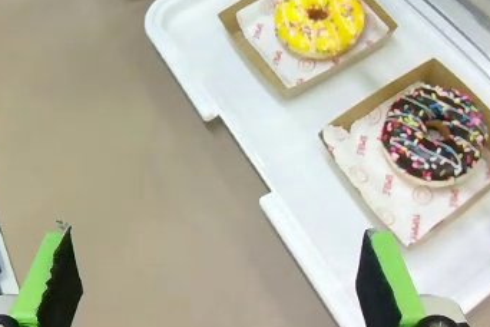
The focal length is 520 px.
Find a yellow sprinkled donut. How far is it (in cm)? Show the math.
Position in the image: (320, 16)
Edges: (275, 21), (364, 21)
Size in pixels = 364 - 275 = 89 px
Physical size ≈ 9.3 cm
Distance from the camera = focal length * physical size / size in pixels = 520 * 9.3 / 89 = 54.3 cm
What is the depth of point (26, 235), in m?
0.499
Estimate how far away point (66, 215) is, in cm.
50.2
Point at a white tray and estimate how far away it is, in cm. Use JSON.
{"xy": [320, 217], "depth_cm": 43.9}
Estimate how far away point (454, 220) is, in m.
0.402
